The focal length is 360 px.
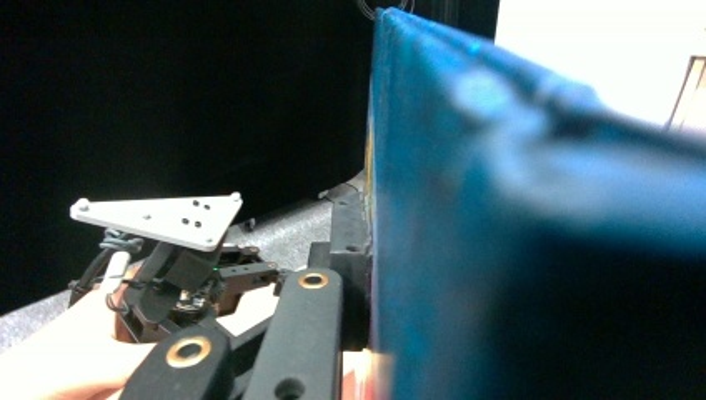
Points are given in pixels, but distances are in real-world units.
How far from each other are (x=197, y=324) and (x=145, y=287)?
0.040 meters

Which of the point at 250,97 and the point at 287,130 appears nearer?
the point at 250,97

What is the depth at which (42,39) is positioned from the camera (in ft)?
2.813

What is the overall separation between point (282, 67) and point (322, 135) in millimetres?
348

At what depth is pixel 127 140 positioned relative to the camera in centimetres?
106.6

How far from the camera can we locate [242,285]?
27.6 centimetres

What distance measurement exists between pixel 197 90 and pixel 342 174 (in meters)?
0.775

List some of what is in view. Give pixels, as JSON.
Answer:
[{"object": "blue book", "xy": [515, 250]}]

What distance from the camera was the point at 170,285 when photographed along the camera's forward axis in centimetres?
22.4

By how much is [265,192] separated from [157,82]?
1.897 ft

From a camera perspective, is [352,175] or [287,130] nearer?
[287,130]

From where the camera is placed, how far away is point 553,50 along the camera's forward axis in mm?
1373

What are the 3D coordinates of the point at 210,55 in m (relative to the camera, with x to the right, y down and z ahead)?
(-0.433, -0.448, 1.108)

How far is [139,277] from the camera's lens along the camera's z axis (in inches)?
8.45

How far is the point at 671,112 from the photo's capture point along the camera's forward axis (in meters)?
1.158

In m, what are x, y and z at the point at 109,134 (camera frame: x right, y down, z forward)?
(-0.694, -0.192, 1.028)

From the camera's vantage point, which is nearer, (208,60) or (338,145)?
(208,60)

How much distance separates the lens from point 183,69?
1.077 meters
